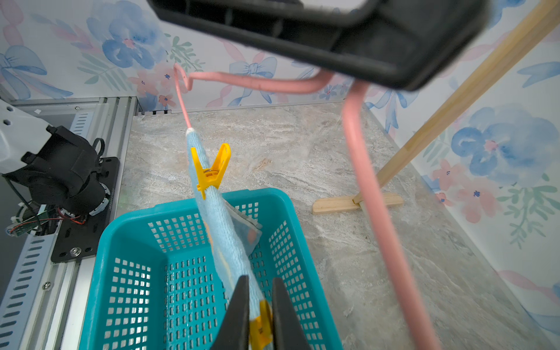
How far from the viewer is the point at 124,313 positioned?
247mm

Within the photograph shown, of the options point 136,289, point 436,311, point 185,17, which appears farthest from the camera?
point 436,311

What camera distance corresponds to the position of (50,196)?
28.0 cm

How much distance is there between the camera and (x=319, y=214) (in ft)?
1.396

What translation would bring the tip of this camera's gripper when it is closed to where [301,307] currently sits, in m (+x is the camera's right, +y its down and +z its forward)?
(0.047, 0.123, 0.180)

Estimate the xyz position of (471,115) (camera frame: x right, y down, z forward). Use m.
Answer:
(0.441, -0.119, 0.424)

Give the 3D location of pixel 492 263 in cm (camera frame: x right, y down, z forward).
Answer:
(48.6, 17.8, 42.3)

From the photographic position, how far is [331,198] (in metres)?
0.437

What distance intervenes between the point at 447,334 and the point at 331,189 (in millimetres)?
302

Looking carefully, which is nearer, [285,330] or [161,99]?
[285,330]

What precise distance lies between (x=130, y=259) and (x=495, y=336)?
0.615m

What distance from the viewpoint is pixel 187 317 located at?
300 millimetres

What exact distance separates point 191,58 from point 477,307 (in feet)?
2.630

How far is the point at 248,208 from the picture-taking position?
329mm

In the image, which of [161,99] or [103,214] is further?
[161,99]

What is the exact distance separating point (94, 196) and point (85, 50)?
33.8 centimetres

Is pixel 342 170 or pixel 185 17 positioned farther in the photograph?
pixel 342 170

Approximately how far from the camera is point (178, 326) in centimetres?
29.4

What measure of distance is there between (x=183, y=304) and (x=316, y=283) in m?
0.213

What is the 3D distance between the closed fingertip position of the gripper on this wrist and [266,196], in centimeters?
22.4

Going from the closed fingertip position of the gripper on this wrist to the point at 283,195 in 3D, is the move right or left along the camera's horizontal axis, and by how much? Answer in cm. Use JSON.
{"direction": "right", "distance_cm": 2.4}

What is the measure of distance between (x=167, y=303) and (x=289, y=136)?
0.435 m

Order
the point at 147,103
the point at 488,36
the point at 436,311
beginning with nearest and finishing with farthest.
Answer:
the point at 436,311 → the point at 488,36 → the point at 147,103

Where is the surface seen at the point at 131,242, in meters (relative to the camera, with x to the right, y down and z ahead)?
(-0.196, 0.091, 0.284)

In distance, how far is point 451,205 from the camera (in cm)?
48.2

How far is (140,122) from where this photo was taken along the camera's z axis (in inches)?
20.04

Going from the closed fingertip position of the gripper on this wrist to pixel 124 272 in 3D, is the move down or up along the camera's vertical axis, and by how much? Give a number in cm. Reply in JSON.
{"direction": "down", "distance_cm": 7.2}
